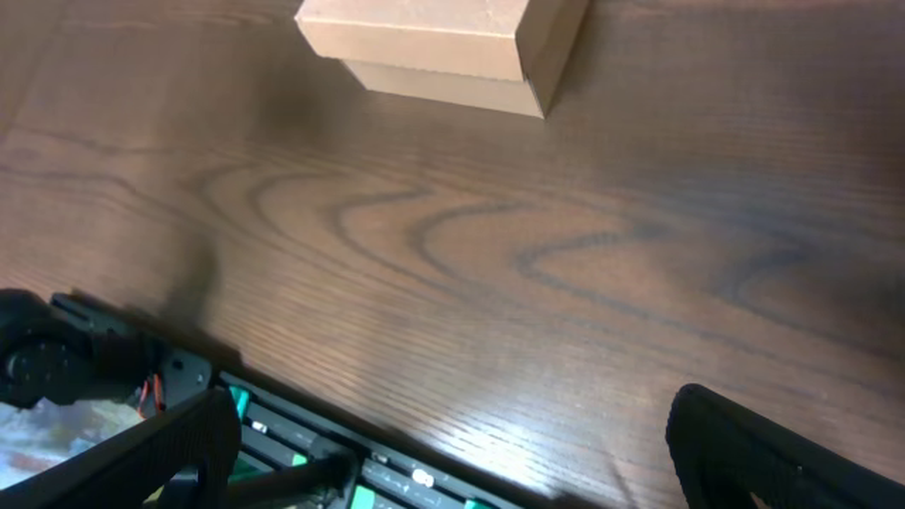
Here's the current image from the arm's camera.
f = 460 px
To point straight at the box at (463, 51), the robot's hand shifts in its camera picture up.
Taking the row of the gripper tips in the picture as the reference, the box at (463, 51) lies above it.
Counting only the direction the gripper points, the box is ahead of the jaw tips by 27.7 cm.
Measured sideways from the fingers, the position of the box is 0.8 cm right.
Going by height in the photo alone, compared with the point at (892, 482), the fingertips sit higher.
